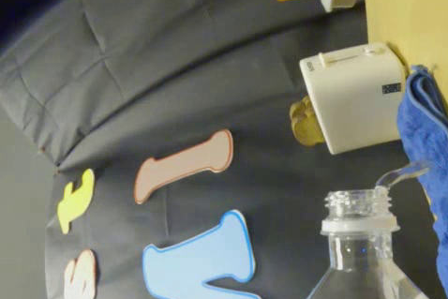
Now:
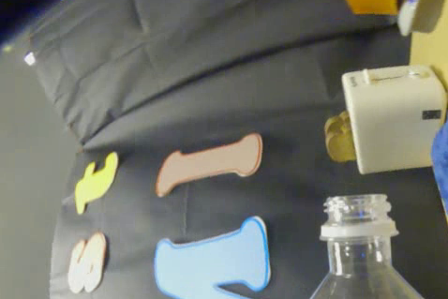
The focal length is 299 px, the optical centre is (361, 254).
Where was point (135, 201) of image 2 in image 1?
[116, 212]
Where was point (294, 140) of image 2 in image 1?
[262, 130]
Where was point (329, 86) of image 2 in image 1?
[291, 75]
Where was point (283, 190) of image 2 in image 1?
[257, 181]
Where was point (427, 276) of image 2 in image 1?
[413, 253]
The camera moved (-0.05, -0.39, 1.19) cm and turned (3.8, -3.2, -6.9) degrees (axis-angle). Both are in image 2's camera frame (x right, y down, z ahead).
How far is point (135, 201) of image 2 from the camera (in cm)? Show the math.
In image 1: (116, 212)
Lens distortion: too large to triangulate
Estimated depth ≈ 61.8 cm
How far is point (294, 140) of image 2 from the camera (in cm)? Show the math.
In image 1: (262, 130)
Lens distortion: too large to triangulate
Estimated depth ≈ 58.3 cm
